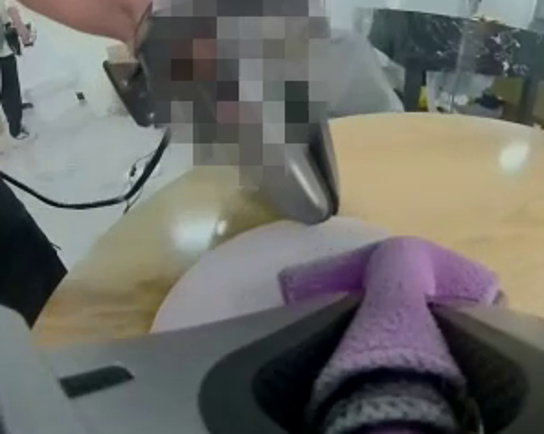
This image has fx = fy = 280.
Depth reading at the point at column 188, row 223?
1) 0.047 m 2) 0.078 m 3) 0.222 m 4) 0.132 m

3) 0.222 m

Is the point at column 510, row 15 farther from the camera than the point at column 521, row 67?
1) Yes 2) No

1) Yes

Distance of the point at column 401, row 24 from the lens?
1) 2.945 m 2) 1.664 m 3) 0.531 m 4) 0.940 m

3) 0.531 m

How long would a straight line from the point at column 238, row 219 to the point at column 188, row 223 be?
1) 0.038 m 2) 0.073 m

1) 0.038 m

